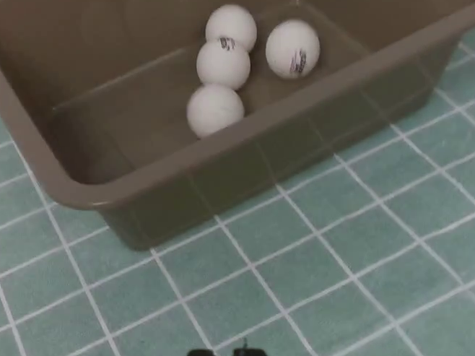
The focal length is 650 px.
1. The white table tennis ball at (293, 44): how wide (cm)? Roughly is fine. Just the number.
4
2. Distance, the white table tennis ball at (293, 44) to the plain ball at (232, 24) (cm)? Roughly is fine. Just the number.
5
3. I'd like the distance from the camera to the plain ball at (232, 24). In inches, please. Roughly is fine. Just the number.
19
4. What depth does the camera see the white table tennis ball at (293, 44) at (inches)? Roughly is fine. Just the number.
18
